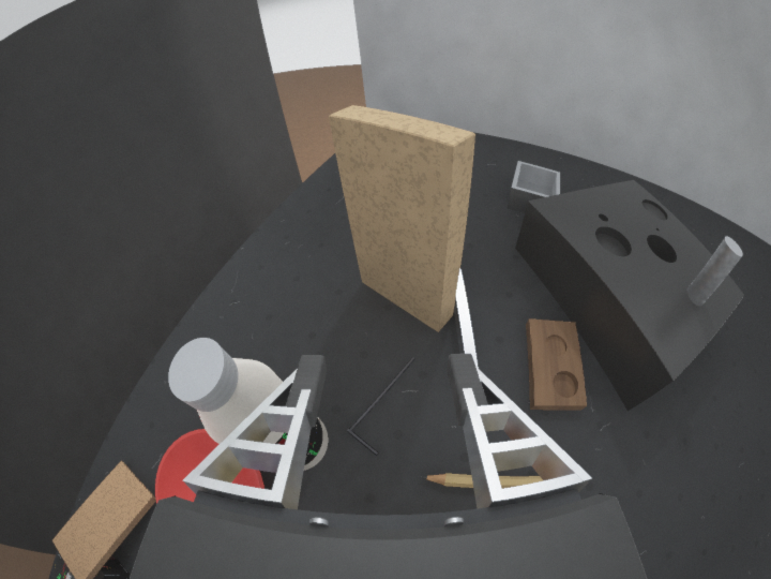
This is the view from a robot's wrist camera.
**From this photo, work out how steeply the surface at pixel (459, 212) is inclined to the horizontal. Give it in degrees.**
about 90 degrees

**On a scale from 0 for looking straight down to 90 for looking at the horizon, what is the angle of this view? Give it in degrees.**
about 39 degrees

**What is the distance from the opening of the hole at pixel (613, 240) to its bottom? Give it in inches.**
about 0.4 in

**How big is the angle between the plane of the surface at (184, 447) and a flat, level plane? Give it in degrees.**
about 61 degrees

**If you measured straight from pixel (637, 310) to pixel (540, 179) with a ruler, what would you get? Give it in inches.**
about 10.4 in

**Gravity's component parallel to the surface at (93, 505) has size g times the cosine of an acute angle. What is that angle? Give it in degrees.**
about 70 degrees

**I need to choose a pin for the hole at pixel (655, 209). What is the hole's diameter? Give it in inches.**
about 1.5 in

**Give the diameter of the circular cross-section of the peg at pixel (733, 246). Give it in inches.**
about 0.9 in

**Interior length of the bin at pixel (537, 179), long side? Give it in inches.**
about 2.7 in

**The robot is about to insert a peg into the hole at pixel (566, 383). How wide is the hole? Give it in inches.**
about 0.9 in

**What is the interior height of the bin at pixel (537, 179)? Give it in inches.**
about 1.1 in

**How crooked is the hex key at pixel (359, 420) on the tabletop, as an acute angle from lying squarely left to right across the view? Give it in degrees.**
about 50 degrees

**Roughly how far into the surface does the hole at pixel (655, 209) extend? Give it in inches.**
about 0.2 in

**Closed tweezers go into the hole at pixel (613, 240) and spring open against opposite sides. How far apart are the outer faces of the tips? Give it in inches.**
about 1.6 in

